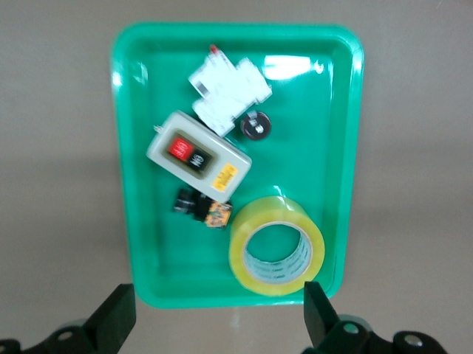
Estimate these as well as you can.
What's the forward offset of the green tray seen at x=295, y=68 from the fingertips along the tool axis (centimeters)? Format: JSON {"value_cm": 16.8}
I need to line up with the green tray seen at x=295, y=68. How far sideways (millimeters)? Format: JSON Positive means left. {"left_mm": -73}
